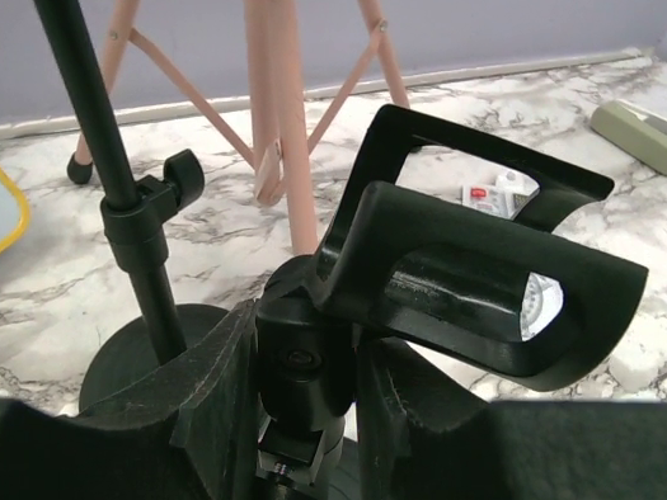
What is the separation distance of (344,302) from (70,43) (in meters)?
0.120

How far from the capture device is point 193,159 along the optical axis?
0.209 m

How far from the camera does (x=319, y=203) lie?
1.394 ft

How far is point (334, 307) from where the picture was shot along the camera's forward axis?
92mm

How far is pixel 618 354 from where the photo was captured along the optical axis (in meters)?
0.333

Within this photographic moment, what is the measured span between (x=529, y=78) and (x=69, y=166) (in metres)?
0.529

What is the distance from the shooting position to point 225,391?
8.3cm

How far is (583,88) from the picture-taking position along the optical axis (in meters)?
0.607

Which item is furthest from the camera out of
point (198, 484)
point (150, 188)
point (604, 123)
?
point (604, 123)

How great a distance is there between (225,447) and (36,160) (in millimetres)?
459

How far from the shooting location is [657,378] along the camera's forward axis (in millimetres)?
320

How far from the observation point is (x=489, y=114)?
1.800 feet

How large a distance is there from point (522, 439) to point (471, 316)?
0.064 meters

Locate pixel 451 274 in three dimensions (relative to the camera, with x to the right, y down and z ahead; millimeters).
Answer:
(23, 5, 98)

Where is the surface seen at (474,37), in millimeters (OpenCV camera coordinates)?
(174, -262, 611)

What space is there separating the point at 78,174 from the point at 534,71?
0.544 metres

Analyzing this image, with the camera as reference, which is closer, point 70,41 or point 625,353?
point 70,41

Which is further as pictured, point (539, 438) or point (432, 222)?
point (432, 222)

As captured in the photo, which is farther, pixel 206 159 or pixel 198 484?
pixel 206 159

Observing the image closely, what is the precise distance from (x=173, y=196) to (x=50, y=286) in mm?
201

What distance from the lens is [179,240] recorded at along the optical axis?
0.386 meters

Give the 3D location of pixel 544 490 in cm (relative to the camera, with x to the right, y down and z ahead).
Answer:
(1.3, 1.5, 3.0)

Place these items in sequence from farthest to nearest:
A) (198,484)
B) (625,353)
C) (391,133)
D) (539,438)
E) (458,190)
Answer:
(458,190)
(625,353)
(391,133)
(198,484)
(539,438)
